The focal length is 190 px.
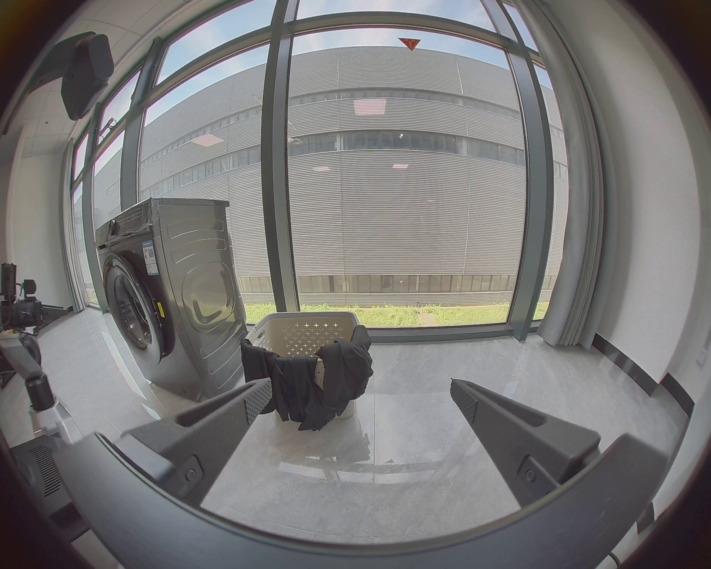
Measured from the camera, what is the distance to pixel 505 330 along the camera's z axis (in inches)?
42.09

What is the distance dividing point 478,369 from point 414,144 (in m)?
1.22

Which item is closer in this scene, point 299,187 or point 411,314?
point 299,187

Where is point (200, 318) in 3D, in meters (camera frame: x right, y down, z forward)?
(-0.590, 0.131, 0.605)

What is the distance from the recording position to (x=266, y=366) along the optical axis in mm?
518

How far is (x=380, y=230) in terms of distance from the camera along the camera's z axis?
1.01 m

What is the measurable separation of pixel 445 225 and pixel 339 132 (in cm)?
75.8

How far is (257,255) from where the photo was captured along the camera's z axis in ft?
3.53

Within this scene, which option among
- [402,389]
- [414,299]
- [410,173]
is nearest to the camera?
[402,389]

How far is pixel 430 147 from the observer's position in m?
0.85

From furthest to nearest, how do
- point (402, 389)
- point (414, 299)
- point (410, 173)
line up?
point (414, 299), point (410, 173), point (402, 389)

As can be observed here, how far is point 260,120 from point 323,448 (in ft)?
5.25

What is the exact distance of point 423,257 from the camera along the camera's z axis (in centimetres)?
104.2

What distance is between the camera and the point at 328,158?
899mm

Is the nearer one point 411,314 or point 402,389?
point 402,389

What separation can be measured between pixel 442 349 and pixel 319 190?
3.672 feet

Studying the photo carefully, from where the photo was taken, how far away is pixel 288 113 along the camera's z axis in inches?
32.18

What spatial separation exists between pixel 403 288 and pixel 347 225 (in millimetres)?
473

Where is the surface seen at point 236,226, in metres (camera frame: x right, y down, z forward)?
(-0.725, -0.350, 1.028)

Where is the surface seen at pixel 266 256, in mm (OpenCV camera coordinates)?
(-532, -163, 1076)

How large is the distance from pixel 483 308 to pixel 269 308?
1394mm

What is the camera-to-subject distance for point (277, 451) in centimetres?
49.9

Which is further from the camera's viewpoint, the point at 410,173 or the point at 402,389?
the point at 410,173
